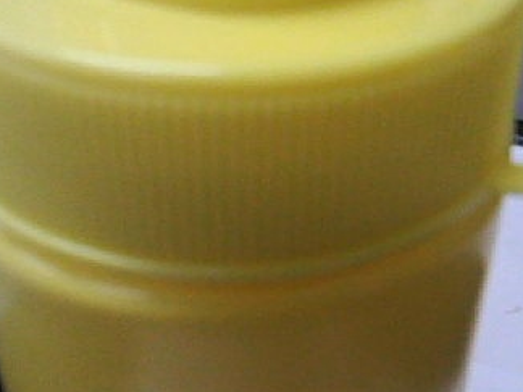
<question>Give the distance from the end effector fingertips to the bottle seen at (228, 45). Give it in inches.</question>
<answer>Something like 2.7 in.</answer>
